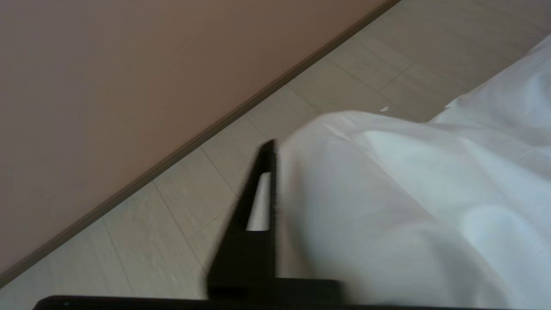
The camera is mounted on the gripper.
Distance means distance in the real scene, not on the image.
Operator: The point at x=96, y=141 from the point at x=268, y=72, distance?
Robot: Best guess: 55.9 centimetres.
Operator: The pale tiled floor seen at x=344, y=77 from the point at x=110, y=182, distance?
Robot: Best guess: 85.1 centimetres.
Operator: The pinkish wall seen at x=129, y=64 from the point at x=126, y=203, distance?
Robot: Best guess: 49.8 centimetres.
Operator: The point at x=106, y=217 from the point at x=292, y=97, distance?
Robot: Best guess: 76.1 centimetres.
